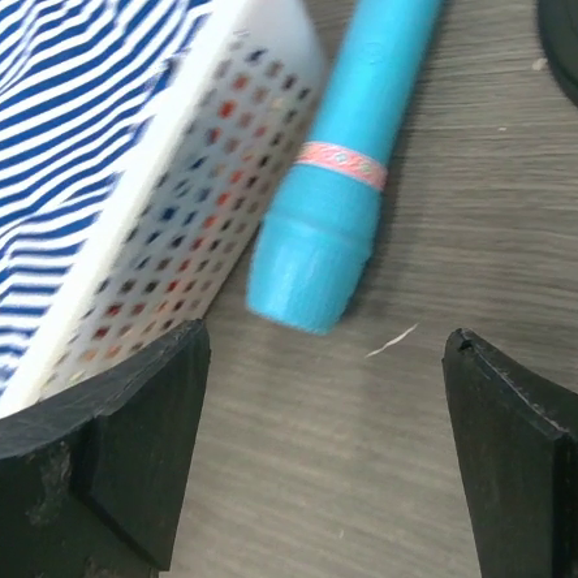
I need to center on the basket at pixel (x=171, y=232). Shift left or right?
1. right 2. left
2
How far ahead of your fingertips is the basket at pixel (x=171, y=232), counting only the way the gripper faces?
1. 6.4 cm 2. 13.3 cm 3. 1.5 cm 4. 3.1 cm
1
